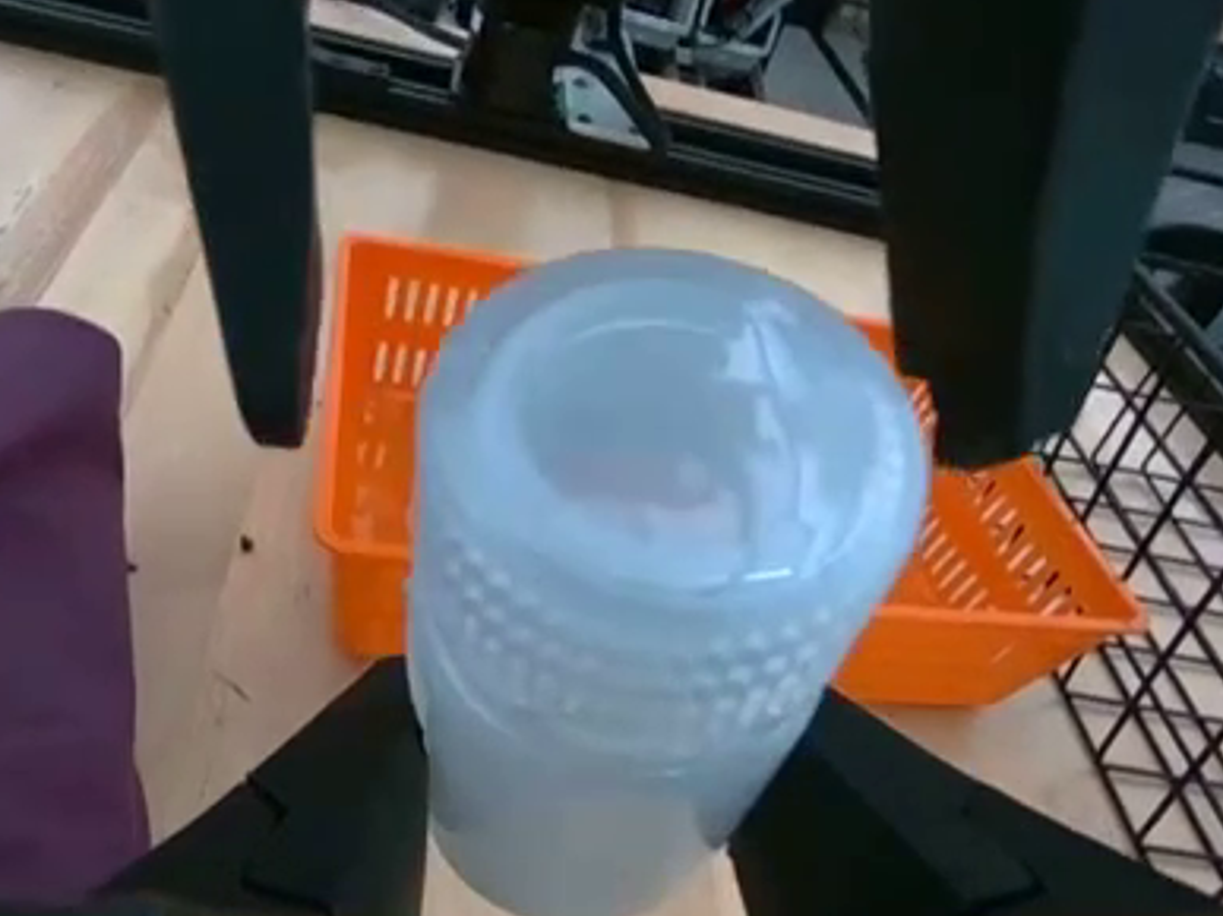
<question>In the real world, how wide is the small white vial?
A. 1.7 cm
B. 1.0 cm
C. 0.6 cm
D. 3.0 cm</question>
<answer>D.</answer>
